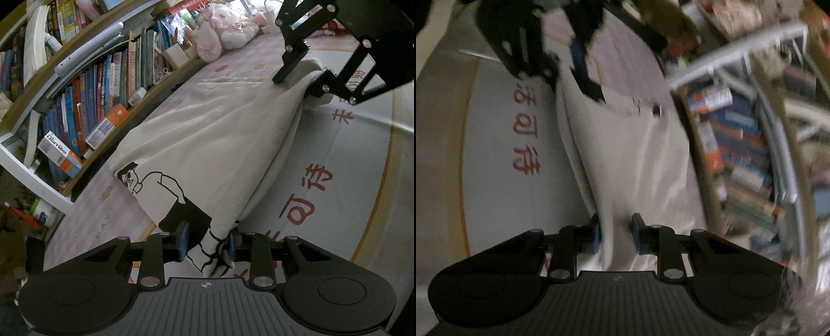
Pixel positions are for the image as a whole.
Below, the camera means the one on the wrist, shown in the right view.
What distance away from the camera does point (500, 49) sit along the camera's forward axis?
3.87 inches

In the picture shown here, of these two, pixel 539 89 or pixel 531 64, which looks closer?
pixel 531 64

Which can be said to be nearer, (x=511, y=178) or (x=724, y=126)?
(x=511, y=178)

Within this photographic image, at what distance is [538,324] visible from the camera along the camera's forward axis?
33 mm

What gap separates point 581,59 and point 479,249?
20.2cm

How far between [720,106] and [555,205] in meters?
0.616

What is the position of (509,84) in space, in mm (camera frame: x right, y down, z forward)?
(-106, -88, 159)

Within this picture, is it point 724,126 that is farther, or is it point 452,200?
point 724,126

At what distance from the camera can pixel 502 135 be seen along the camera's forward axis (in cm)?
14.3

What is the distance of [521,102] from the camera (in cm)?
16.6

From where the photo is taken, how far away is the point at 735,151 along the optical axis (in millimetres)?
523

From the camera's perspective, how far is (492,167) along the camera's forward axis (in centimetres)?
12.9

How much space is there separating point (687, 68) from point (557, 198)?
0.606 m

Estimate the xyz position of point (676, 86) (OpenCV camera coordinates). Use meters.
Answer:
(0.210, -0.297, 0.602)

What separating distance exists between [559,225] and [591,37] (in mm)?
185

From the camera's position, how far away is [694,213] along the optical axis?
1.443 ft

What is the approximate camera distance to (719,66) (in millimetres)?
531
